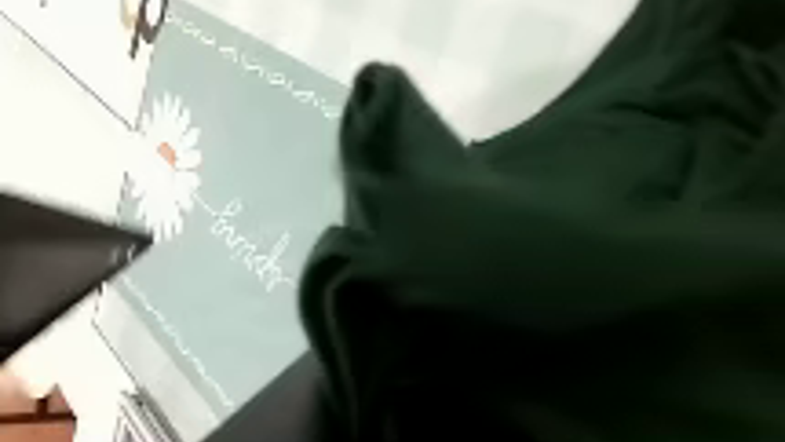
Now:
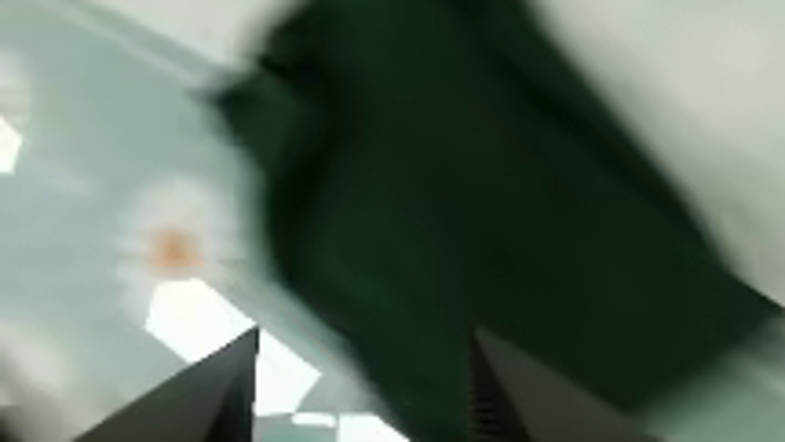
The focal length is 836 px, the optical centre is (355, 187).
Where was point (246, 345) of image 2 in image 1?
on the gripper
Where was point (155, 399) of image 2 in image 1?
on the gripper
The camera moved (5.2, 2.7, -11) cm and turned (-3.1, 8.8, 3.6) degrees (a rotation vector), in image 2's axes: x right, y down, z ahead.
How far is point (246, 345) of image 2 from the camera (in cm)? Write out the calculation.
In image 1: it moves with the camera, so can't triangulate
Estimated depth ≈ 18.3 cm
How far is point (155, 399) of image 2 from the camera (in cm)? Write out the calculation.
In image 1: it moves with the camera, so can't triangulate
Estimated depth ≈ 14.9 cm
